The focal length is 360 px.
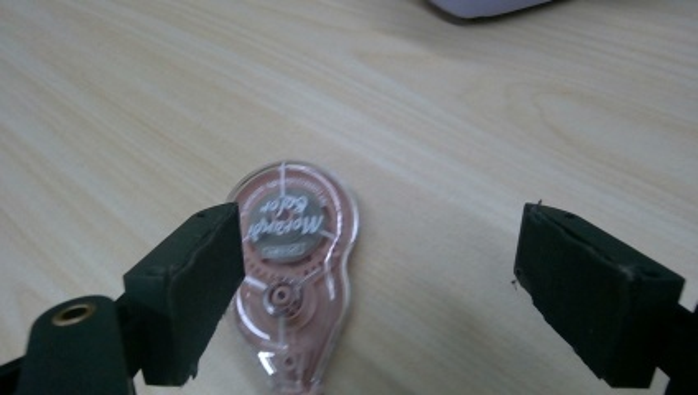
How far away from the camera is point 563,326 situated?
0.077m

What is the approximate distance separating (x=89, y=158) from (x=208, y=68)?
0.074 meters

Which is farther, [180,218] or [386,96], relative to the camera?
[386,96]

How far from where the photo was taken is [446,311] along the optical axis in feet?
0.397

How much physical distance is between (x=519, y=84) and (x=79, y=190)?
0.682 feet

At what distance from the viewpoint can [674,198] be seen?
0.434 ft

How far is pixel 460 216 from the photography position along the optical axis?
5.39 inches

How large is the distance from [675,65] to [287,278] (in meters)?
0.196

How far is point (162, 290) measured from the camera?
0.061 meters

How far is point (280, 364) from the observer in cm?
11.7

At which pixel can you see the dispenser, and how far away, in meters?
[293, 247], 0.126 meters

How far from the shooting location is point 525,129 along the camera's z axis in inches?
6.03

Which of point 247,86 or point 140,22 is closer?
point 247,86

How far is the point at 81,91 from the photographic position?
7.69 inches

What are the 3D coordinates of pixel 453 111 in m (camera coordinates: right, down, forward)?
(0.048, -0.039, 0.162)

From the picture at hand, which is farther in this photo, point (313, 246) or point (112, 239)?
point (112, 239)

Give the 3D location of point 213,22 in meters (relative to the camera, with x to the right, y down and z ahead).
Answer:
(-0.081, -0.105, 0.214)

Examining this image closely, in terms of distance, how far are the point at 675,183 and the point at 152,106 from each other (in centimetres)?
23.4
